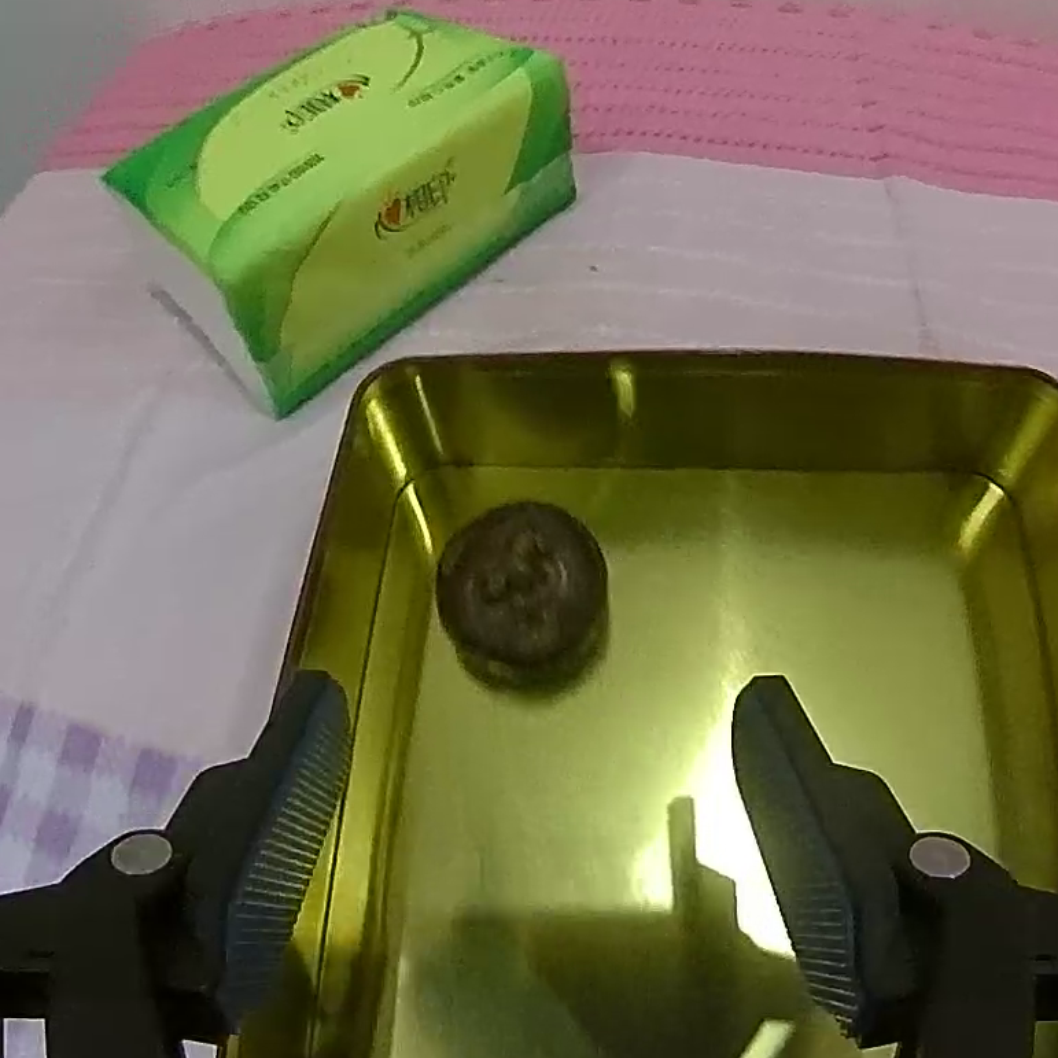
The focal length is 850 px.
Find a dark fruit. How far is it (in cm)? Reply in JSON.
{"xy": [523, 592], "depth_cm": 18.9}
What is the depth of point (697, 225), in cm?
28.9
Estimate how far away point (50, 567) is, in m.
0.236
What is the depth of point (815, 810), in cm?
8.3
